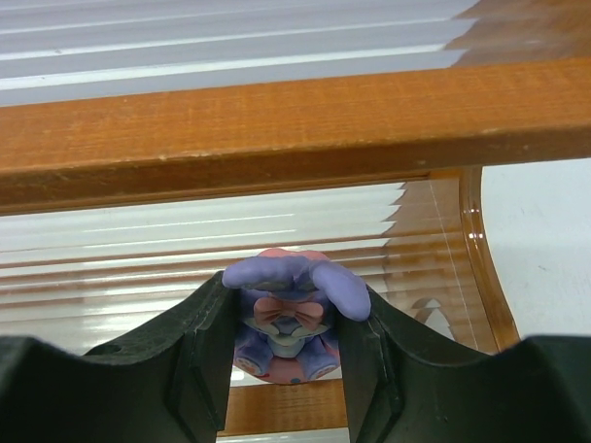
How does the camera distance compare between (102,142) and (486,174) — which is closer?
(102,142)

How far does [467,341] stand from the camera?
0.19 meters

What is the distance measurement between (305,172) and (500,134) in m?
0.03

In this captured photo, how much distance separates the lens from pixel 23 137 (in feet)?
0.22

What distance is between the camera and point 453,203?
19.1 centimetres

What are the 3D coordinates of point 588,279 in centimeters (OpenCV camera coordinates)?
(26.9, 5.3, 35.2)

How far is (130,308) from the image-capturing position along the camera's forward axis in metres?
0.34

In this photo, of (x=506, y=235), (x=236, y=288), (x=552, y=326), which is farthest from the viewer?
(x=506, y=235)

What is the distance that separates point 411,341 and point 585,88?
0.06 m

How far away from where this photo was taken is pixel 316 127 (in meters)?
0.07

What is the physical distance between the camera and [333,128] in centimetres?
6.5

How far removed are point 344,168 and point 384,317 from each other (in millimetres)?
45

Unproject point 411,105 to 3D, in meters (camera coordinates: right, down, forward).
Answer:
(0.020, -0.020, 0.067)

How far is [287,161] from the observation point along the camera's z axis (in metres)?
0.07

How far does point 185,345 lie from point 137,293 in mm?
291

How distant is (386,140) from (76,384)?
53 millimetres

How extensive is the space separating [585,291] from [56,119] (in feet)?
1.38

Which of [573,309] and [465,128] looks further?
[573,309]

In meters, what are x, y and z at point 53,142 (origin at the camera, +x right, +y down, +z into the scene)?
(-0.043, -0.014, 0.066)

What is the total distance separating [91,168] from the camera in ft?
0.21

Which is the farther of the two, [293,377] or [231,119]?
[293,377]

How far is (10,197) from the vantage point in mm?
67

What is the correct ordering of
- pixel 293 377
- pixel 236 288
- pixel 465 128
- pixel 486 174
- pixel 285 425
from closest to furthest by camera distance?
1. pixel 465 128
2. pixel 236 288
3. pixel 293 377
4. pixel 285 425
5. pixel 486 174
